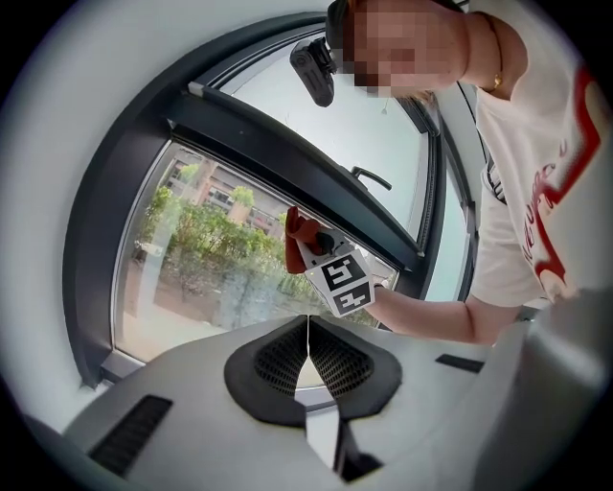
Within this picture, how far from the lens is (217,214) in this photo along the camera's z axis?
1.065 ft

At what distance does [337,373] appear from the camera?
0.232 feet

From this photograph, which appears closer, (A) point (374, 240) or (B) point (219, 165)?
(B) point (219, 165)

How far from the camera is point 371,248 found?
474 millimetres

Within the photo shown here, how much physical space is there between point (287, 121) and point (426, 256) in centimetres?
70.0

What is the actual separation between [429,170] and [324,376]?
0.93 meters

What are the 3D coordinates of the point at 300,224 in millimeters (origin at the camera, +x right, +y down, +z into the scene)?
(-14, -38, 305)

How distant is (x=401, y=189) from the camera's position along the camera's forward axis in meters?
0.54

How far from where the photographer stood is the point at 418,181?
0.60 metres

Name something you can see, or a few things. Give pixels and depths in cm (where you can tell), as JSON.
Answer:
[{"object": "window handle", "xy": [371, 177]}, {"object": "cloth", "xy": [291, 240], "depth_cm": 31.7}, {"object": "glass", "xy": [212, 260]}]

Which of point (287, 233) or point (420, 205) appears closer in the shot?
point (287, 233)

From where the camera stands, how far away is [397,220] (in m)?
0.53

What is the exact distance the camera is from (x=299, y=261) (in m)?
0.33

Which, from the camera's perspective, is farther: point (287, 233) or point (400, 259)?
point (400, 259)

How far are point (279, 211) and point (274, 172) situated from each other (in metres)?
0.12

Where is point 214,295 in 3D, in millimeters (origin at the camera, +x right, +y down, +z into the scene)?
(-262, 150, 355)

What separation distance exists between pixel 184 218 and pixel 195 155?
0.15 meters

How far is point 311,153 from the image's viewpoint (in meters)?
0.28
